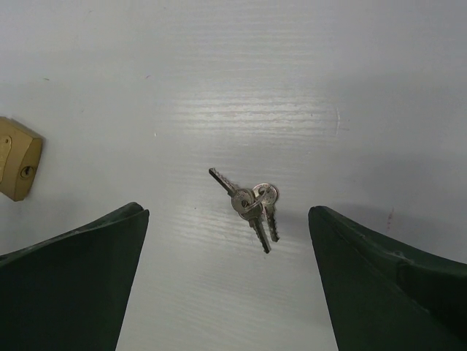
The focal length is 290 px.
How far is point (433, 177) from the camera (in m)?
0.177
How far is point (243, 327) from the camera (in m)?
0.223
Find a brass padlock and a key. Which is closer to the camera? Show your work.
Brass padlock: at (20, 144), depth ≈ 25.8 cm
Key: at (265, 189), depth ≈ 20.6 cm
Comparison: 20.6 < 25.8
Answer: key
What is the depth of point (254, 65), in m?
0.204
